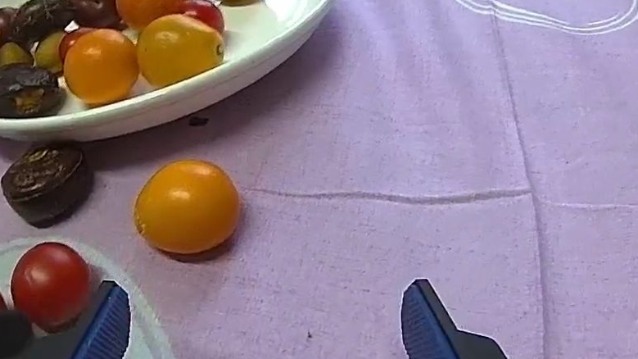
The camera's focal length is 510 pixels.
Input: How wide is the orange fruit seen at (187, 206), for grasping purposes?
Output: 1.5 in
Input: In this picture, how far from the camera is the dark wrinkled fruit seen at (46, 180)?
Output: 7.7 in
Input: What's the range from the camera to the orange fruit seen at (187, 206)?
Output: 6.8 in
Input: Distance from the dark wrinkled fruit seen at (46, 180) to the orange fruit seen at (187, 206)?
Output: 2.7 in
